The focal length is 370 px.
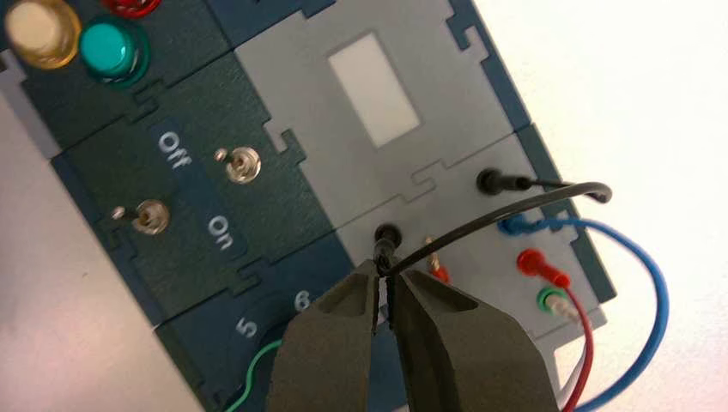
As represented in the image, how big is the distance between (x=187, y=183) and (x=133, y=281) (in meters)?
0.059

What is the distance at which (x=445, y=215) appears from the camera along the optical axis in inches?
7.01

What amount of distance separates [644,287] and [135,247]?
0.336 metres

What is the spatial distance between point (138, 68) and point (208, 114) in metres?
0.038

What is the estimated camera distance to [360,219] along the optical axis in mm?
179

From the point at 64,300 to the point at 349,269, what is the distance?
24.3cm

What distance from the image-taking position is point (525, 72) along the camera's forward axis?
9.67 inches

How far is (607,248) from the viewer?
262mm

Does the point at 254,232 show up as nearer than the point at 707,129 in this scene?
Yes

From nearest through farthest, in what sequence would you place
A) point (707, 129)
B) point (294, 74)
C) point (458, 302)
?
point (458, 302), point (294, 74), point (707, 129)

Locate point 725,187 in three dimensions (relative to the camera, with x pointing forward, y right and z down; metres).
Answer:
(0.254, 0.257, -0.014)

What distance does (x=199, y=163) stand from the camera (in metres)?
0.177

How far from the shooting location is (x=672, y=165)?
25.2 centimetres

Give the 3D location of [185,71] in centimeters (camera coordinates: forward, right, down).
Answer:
(17.3, -8.2, -6.5)

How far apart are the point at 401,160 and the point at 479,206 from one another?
0.044 metres

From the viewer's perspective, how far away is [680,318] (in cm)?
26.8

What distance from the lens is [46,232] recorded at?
270 millimetres

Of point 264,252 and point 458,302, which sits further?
point 264,252

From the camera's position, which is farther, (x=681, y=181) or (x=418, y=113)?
(x=681, y=181)

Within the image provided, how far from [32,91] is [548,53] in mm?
299

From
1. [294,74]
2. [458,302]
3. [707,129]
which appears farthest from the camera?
[707,129]

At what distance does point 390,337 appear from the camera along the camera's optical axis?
0.186 metres

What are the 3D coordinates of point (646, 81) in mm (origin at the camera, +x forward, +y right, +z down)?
(244, 195, -85)
